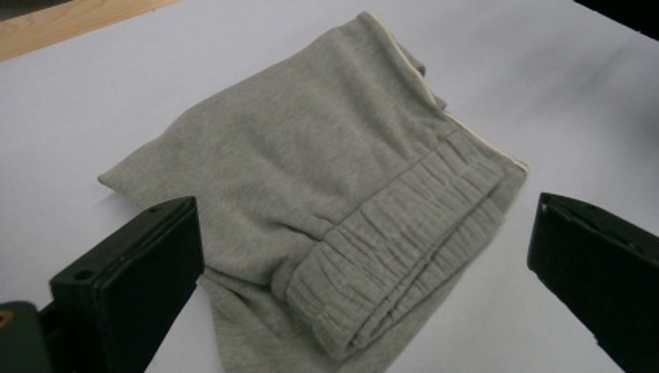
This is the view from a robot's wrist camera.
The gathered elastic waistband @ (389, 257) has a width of 6.0 cm.
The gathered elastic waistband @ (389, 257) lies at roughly 17.5 cm from the camera.
